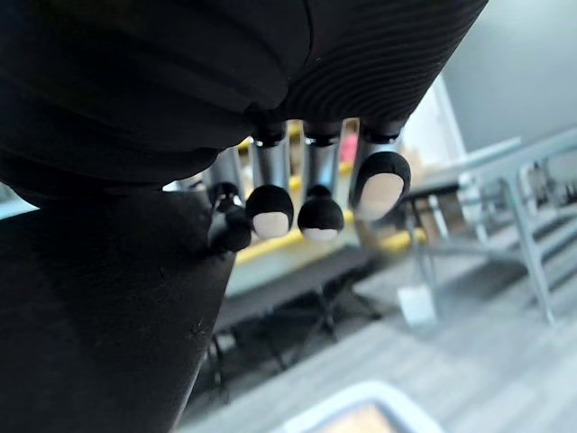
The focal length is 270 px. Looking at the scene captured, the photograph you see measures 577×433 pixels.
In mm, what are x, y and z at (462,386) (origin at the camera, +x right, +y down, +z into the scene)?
(594, 519, 877)

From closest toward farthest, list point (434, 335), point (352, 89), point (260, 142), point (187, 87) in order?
point (187, 87), point (352, 89), point (260, 142), point (434, 335)

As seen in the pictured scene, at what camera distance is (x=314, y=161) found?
12.4 cm

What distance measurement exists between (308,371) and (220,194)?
50.85 inches

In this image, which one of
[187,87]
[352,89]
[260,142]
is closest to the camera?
[187,87]

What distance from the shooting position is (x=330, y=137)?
0.115 metres

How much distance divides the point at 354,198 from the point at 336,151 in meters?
0.024

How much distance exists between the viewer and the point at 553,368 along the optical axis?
0.811 m

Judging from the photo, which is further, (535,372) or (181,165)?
(535,372)

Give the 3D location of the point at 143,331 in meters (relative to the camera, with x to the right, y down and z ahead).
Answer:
(-0.041, 0.031, 0.082)

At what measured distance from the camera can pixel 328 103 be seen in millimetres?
83

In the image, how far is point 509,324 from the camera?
1.060 metres

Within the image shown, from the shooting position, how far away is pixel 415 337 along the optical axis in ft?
3.917

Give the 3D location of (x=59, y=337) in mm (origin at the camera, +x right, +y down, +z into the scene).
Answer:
(-54, 27, 66)

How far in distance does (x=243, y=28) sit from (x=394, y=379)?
3.991 ft

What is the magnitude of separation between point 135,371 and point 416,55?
0.363 ft

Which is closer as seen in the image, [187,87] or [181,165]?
[187,87]

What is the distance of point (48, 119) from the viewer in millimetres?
51

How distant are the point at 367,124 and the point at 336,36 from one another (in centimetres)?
4.0

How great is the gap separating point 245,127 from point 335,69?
0.030 m

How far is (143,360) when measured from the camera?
0.080m

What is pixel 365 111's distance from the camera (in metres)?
0.084

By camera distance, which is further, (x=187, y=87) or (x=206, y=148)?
(x=206, y=148)
